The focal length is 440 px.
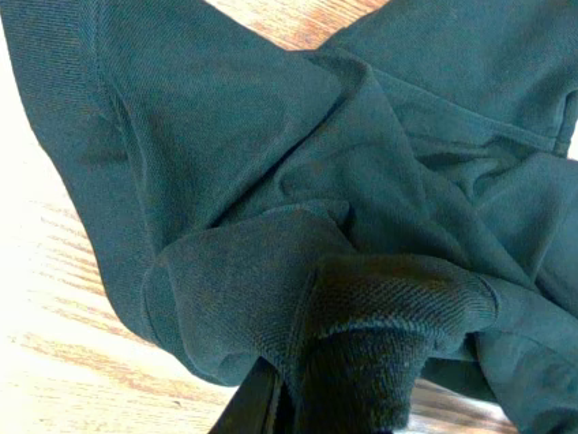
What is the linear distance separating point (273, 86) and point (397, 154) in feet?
0.225

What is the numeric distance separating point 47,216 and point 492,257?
0.237 m

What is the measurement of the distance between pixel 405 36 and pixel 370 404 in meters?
0.181

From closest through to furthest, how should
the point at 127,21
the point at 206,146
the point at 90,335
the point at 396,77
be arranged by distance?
1. the point at 127,21
2. the point at 206,146
3. the point at 396,77
4. the point at 90,335

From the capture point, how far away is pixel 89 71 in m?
0.172

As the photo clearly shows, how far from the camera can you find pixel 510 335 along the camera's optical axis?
259 millimetres

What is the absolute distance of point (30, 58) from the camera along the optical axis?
0.180m

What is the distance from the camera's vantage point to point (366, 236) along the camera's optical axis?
216mm

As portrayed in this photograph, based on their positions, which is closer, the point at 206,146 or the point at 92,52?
the point at 92,52

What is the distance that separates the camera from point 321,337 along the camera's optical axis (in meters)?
0.083

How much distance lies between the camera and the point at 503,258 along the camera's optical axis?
0.245m

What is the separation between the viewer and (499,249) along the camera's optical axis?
245mm

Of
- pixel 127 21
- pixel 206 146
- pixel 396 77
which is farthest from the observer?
pixel 396 77

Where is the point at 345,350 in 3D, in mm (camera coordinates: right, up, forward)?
(10, -24, 81)

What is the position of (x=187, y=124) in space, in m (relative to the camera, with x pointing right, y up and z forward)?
(-0.042, 0.039, 0.186)

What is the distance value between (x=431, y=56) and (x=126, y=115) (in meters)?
0.142

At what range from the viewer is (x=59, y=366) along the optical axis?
10.26 inches

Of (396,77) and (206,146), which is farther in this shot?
(396,77)

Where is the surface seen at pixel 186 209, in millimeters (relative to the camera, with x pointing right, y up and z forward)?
(-45, 3, 196)

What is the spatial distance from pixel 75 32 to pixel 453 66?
0.167 metres

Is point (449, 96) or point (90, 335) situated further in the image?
point (90, 335)

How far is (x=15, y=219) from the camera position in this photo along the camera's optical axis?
0.225m

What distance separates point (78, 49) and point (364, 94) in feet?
0.383
